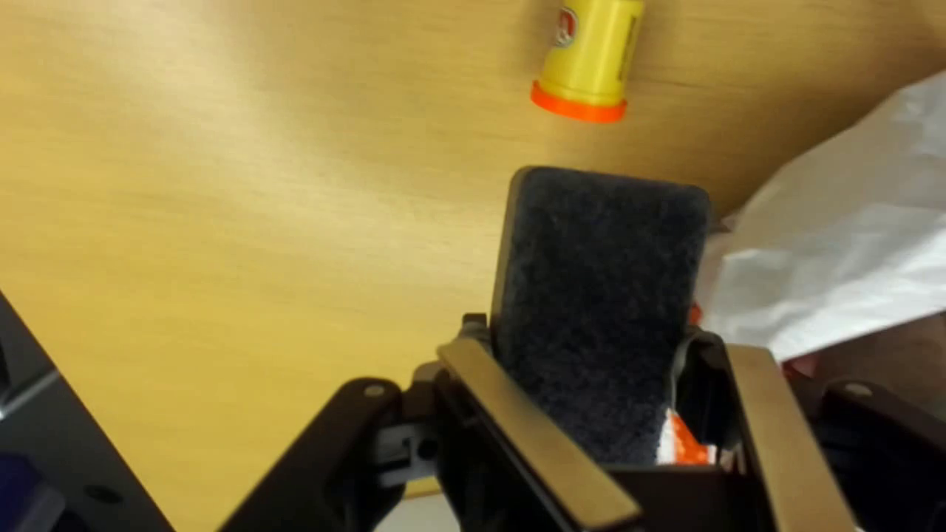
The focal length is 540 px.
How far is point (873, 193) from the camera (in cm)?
21.2
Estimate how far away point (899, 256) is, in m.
0.202
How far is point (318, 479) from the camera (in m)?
0.084
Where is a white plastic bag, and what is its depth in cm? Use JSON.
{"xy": [842, 244], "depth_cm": 21.5}
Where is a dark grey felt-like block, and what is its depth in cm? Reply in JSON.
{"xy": [604, 280], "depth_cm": 14.1}
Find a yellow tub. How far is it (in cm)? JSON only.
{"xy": [591, 52], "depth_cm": 25.7}
